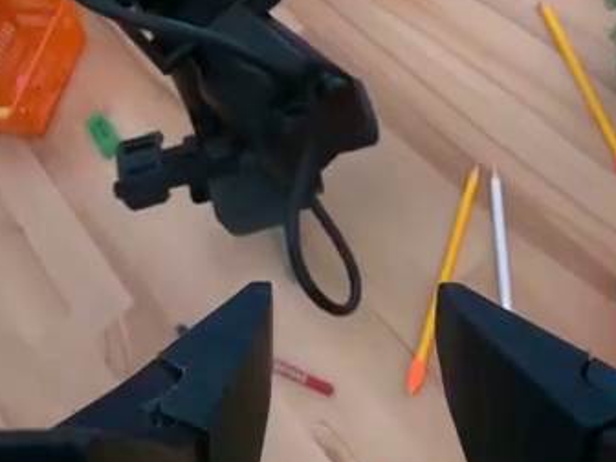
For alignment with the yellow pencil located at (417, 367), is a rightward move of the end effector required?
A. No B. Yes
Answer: B.
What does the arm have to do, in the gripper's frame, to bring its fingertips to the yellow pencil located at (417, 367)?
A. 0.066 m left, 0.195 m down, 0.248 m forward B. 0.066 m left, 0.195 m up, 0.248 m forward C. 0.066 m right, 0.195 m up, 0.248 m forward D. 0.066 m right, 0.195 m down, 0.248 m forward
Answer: D.
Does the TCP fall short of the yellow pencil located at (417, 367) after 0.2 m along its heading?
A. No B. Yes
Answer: B.
